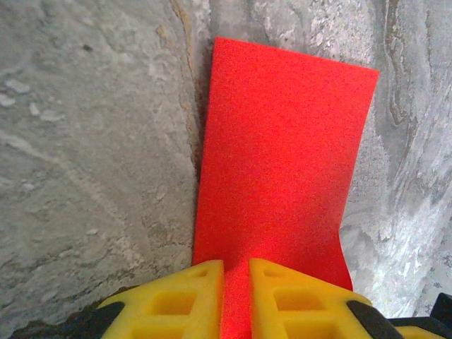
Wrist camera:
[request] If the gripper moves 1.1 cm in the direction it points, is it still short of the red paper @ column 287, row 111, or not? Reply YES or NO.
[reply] YES.
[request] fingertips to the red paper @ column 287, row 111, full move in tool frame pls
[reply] Right: 1.8 cm, up: 5.0 cm and forward: 2.2 cm.
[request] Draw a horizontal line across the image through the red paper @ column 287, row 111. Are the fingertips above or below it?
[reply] Below.
